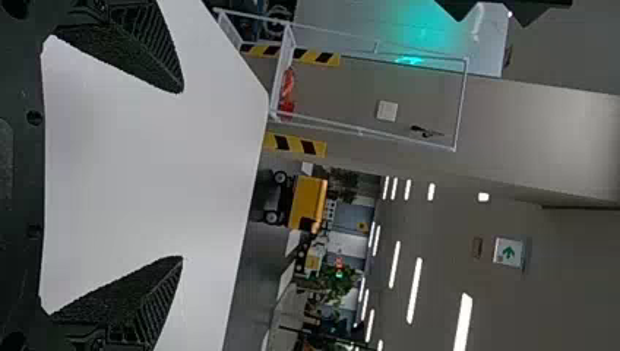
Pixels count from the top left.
What depth would a depth sensor at the camera report for the yellow vehicle near <309, 204>?

~4.18 m

how far behind point <100, 110>, depth-wise, is point <465, 338>?

~3.46 m

Depth ordering question: point <395, 173> in front of point <487, 120> relative to the camera? Return a boolean.

false

Need depth of point <468, 24> from the camera.

~2.20 m

Estimate depth: point <269, 250>.

~4.93 m

Depth estimate for point <426, 164>, please.

~2.08 m

